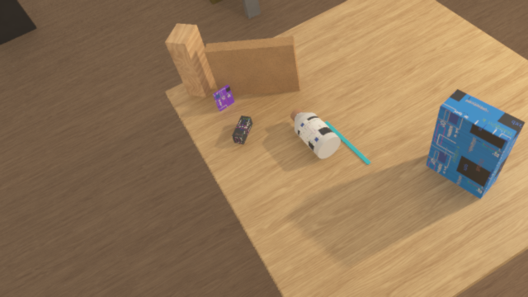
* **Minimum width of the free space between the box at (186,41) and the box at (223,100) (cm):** 5.9
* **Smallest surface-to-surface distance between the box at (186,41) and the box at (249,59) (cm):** 2.8
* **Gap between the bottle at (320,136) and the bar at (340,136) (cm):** 2.2
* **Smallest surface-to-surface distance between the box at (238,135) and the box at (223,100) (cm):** 7.0
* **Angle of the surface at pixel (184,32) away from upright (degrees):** 90
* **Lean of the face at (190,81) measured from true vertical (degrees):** 0
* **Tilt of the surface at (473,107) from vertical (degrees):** 90
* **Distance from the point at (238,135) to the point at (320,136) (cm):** 19.1
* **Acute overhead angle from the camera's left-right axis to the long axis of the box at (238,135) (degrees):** 71
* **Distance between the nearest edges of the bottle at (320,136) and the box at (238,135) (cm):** 9.4
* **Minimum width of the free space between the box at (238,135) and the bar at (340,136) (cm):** 16.7
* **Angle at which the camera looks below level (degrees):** 53
